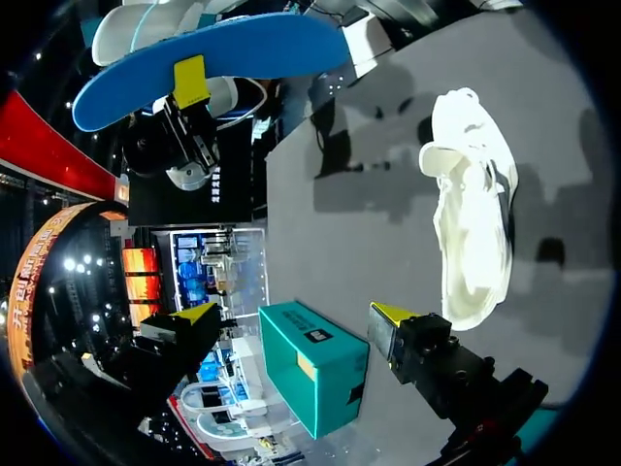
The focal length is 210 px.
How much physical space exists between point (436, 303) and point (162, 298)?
7.24 m

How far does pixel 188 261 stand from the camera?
5.76 m

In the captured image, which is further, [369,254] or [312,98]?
[312,98]

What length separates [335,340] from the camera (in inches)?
16.78

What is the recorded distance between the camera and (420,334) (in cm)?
6.0

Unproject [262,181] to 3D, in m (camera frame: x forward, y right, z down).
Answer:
(2.862, -0.596, -0.739)

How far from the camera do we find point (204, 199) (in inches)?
85.12

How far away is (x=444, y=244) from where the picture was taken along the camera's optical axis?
178 mm

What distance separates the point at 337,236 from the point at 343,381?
34.5 cm

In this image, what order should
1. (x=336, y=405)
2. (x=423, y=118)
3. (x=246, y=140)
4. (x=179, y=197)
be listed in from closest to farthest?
(x=423, y=118) < (x=336, y=405) < (x=179, y=197) < (x=246, y=140)

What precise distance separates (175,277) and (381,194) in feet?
22.25

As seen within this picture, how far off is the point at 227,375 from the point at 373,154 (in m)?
6.57

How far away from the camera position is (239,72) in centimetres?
12.9

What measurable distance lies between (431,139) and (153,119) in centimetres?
38.2

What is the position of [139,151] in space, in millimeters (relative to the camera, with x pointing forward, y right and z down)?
(154, -176, -86)

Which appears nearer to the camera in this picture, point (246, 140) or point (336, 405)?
point (336, 405)

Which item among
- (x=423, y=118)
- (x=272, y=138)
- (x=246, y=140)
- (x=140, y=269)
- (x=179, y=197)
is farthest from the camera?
(x=140, y=269)

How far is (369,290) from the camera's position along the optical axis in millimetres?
404

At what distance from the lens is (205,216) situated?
7.176 feet

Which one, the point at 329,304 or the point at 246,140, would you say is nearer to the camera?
the point at 329,304

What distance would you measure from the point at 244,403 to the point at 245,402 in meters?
0.04

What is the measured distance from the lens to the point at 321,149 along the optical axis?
1.743ft

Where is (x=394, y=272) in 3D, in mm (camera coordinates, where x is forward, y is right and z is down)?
(346, 166, 73)
